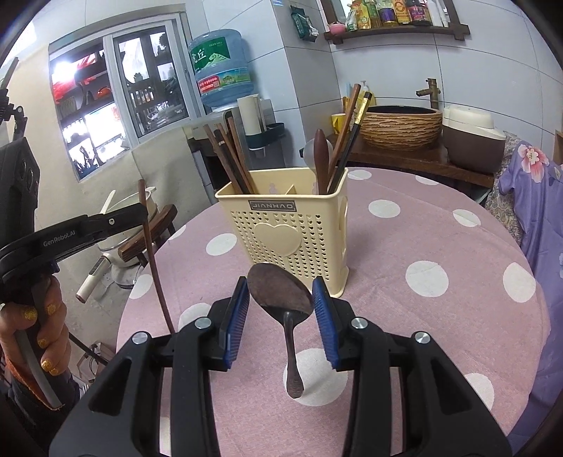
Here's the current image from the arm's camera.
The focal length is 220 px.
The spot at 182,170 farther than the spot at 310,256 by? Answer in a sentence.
How much farther the spot at 182,170 is than the spot at 310,256 from the camera: 0.788 metres.
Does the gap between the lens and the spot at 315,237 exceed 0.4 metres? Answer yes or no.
No
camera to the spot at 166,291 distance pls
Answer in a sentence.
From the look of it, the spot at 166,291 is 0.348 metres from the camera.
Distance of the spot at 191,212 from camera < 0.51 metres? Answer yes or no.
No
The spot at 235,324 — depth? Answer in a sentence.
The scene depth at the spot at 235,324 is 0.087 metres.
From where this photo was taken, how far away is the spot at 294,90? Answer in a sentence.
The estimated depth of the spot at 294,90 from the camera is 0.806 metres.
